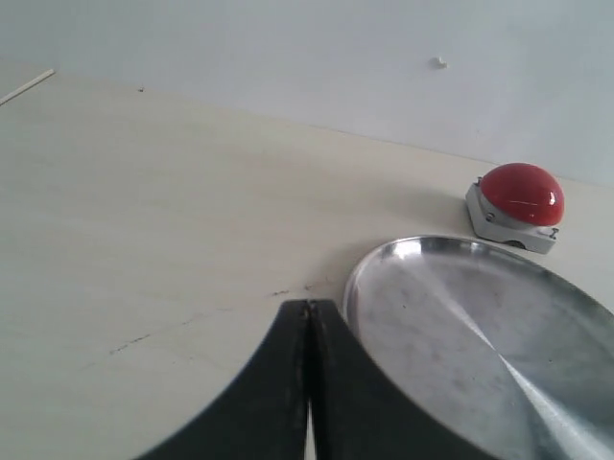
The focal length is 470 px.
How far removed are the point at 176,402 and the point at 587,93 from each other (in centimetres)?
60.6

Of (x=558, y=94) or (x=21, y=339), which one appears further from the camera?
(x=558, y=94)

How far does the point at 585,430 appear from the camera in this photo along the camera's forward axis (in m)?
0.330

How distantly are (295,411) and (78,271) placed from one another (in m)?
0.337

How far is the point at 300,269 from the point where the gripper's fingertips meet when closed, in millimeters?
294

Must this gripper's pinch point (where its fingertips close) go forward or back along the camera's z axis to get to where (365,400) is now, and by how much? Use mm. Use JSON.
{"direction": "back", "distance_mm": 46}

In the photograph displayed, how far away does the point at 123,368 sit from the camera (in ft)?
0.984

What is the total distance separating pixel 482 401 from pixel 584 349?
0.129m

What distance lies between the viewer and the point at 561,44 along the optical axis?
0.577 m

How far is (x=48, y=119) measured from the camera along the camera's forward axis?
54.9 centimetres

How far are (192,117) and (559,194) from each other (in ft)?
1.479

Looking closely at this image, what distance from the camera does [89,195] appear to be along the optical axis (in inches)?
17.40

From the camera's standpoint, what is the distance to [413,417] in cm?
6.8

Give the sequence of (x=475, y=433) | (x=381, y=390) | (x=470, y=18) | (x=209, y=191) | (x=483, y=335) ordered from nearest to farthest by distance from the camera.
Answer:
(x=381, y=390), (x=475, y=433), (x=483, y=335), (x=209, y=191), (x=470, y=18)

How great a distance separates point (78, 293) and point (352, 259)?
230 mm

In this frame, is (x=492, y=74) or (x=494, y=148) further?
(x=494, y=148)

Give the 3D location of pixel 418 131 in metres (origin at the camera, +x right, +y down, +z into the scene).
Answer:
(0.160, -0.109, 0.667)

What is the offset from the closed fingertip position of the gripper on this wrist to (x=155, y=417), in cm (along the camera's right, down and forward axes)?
(-8.9, 9.0, 15.8)

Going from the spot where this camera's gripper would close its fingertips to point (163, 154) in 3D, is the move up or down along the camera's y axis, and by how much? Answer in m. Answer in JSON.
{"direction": "up", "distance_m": 0.093}

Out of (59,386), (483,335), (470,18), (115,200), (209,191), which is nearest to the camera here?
(59,386)

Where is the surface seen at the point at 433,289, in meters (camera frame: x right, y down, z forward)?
(0.115, 0.073, 0.425)

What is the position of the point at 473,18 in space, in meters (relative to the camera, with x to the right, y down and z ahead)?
(0.201, -0.227, 0.569)

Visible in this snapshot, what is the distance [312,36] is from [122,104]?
0.856 feet

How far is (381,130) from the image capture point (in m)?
0.672

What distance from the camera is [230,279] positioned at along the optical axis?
386 mm

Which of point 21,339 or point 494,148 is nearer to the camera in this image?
point 21,339

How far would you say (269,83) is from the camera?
0.646m
